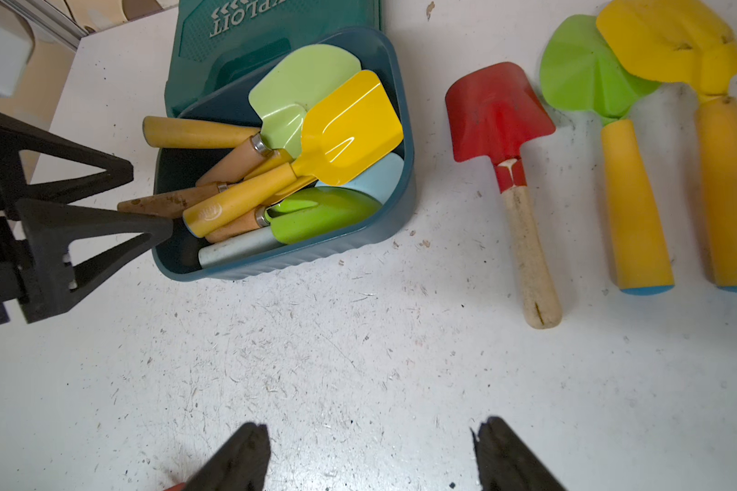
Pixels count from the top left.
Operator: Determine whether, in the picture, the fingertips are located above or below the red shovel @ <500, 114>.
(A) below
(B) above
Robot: A
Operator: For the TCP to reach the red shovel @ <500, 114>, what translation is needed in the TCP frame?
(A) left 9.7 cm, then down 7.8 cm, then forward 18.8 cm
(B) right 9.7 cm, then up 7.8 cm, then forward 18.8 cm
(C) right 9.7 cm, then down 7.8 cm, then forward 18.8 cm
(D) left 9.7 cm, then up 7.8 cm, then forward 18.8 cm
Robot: B
